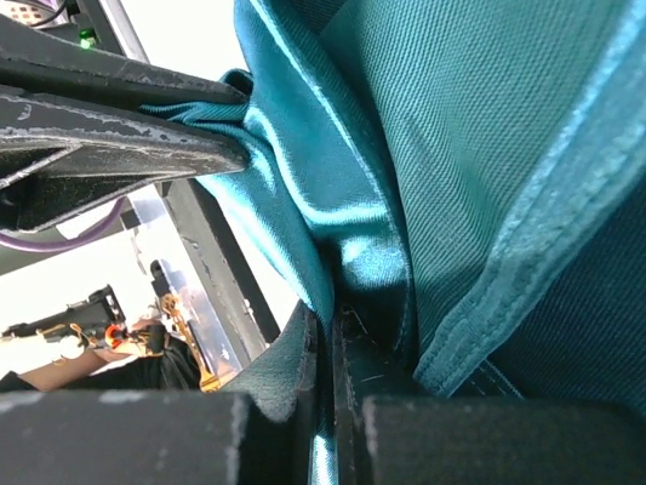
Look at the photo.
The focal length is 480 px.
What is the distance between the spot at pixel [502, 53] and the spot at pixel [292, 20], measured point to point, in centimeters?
Estimated: 5.1 cm.
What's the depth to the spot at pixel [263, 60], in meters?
It's 0.117 m away.
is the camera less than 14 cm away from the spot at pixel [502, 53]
Yes
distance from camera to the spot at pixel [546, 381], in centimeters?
I'd say 8.6 cm.
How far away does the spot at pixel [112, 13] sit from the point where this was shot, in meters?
Around 0.307 m.
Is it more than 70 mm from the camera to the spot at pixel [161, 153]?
Yes
